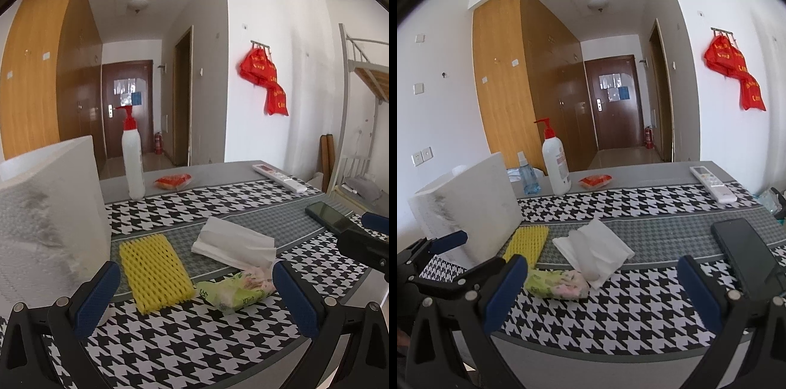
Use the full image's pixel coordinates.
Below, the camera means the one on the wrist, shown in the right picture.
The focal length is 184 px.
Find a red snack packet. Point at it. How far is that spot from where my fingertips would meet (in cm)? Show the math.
Where the fingertips would meet: at (603, 254), depth ≈ 12.9 cm
Red snack packet: at (596, 180), depth ≈ 45.2 cm
Ahead = object depth - fingertip depth = 45.2 - 12.9 = 32.3 cm
Right of the fingertips ≈ -1.6 cm
Down from the fingertips ≈ -9.3 cm
Total distance = √(ahead² + right² + down²) = √(32.3² + (-1.6)² + (-9.3)²) = 33.7 cm
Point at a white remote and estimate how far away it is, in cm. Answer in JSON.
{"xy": [712, 183], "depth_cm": 35.6}
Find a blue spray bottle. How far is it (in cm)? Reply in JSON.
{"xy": [527, 175], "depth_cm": 48.1}
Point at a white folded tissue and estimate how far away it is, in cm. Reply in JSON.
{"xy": [594, 249], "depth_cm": 26.3}
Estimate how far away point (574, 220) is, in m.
0.36
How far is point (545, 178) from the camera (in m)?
0.60
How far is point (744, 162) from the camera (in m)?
1.16
